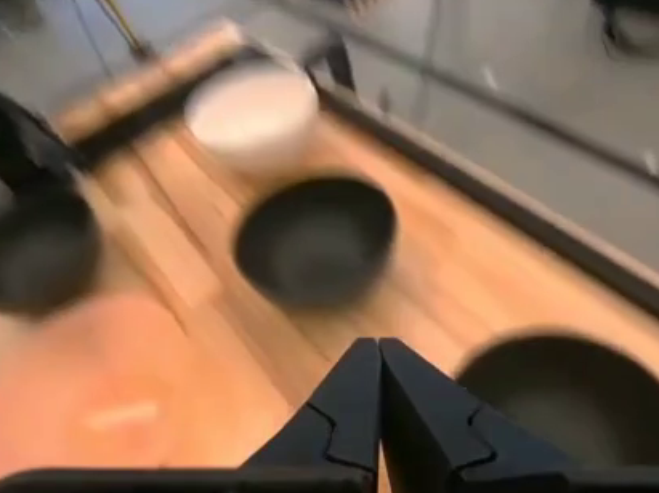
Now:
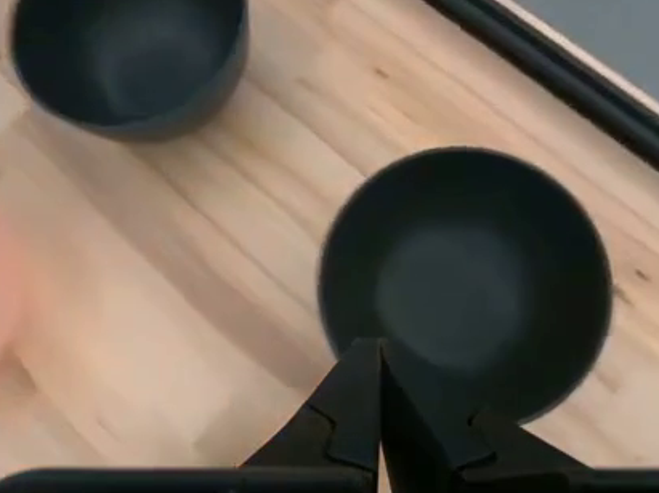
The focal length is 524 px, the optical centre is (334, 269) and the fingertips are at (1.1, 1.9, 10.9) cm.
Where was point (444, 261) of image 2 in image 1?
[543, 427]
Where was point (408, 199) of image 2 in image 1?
[511, 367]
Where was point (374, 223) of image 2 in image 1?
[483, 383]
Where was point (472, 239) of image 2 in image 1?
[567, 408]
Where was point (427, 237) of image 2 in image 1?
[531, 403]
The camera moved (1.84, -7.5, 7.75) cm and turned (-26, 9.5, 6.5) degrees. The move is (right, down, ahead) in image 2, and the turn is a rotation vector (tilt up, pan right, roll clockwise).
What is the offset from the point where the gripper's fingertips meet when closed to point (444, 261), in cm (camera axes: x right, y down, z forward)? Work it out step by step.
In image 1: (543, 427)
Lens distortion: small
Without the rotation = (543, 427) rotated by (26, -9.5, -6.5) degrees = (446, 164)
Shift in y = 164 - 261 = -97 px
Pixels from centre = 164 - 269 = -105 px
Depth = (focal length * move down - pixels from centre * move ahead) / shift = (524 * (-7.5) - (-105) * 7.75) / (-97) = (-3930 - (-813.75)) / (-97) = -3116.25 / (-97) = 32.1 cm
Right of the camera = (x - centre x) * depth / focal length = (444 - 334) * 32.1 / 524 = 6.7 cm
Down from the camera = (y - centre y) * depth / focal length = (261 - 269) * 32.1 / 524 = -0.5 cm
Offset = (right, down, depth) - fingertips = (6.7, -0.5, 32.1) - (1.1, 1.9, 10.9) = (5.6, -2.4, 21.2) cm
Is that point where the fingertips would close? no
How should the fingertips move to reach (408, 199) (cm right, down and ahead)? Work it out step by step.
In image 1: (511, 367)
Lens distortion: small
Without the rotation = (511, 367) rotated by (26, -9.5, -6.5) degrees = (417, 110)
Shift in y = 110 - 199 = -89 px
Pixels from centre = 110 - 269 = -159 px
Depth = (focal length * move down - pixels from centre * move ahead) / shift = (524 * (-7.5) - (-159) * 7.75) / (-89) = (-3930 - (-1232.25)) / (-89) = -2697.75 / (-89) = 30.3 cm
Right of the camera = (x - centre x) * depth / focal length = (408 - 334) * 30.3 / 524 = 4.3 cm
Down from the camera = (y - centre y) * depth / focal length = (199 - 269) * 30.3 / 524 = -4.0 cm
Offset = (right, down, depth) - fingertips = (4.3, -4.0, 30.3) - (1.1, 1.9, 10.9) = (3.2, -5.9, 19.4) cm
Is that point where the fingertips would close? no
